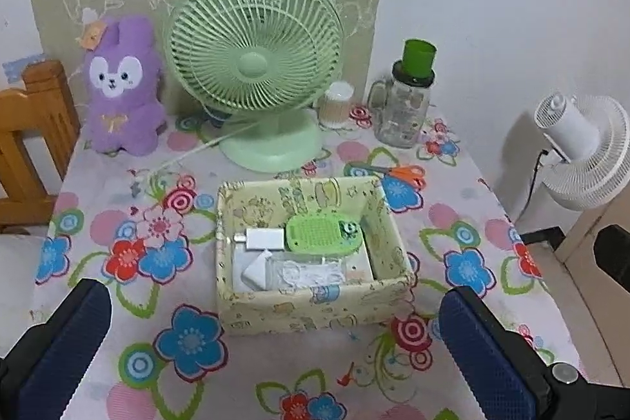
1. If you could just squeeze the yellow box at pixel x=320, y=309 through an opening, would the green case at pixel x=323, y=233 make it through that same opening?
yes
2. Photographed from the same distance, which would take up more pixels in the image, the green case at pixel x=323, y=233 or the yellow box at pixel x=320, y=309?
the yellow box
